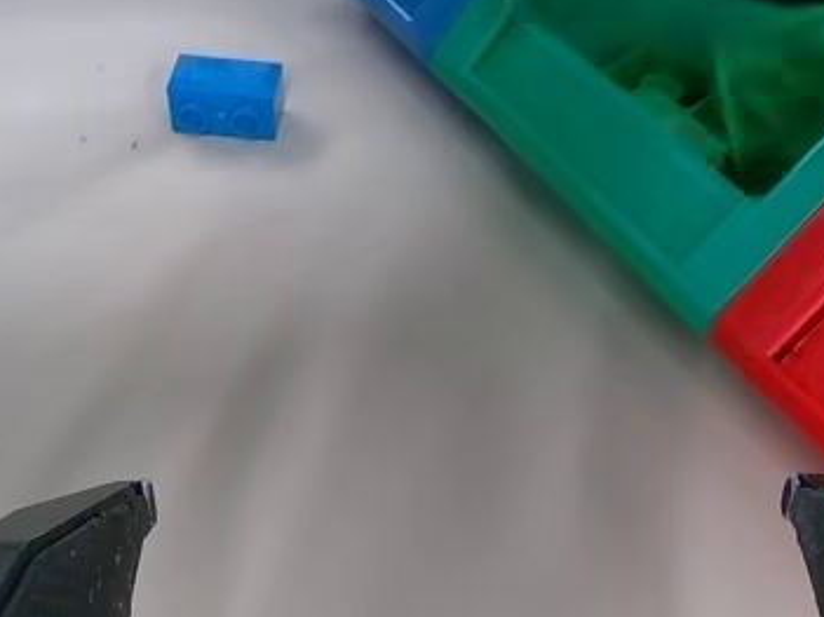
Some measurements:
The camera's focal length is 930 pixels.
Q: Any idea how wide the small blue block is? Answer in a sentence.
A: The small blue block has a width of 2.1 centimetres.
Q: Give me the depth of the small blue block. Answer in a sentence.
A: The camera is separated from the small blue block by 26.1 centimetres.
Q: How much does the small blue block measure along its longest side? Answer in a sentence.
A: Lengthwise, the small blue block comes in at around 3.3 centimetres.
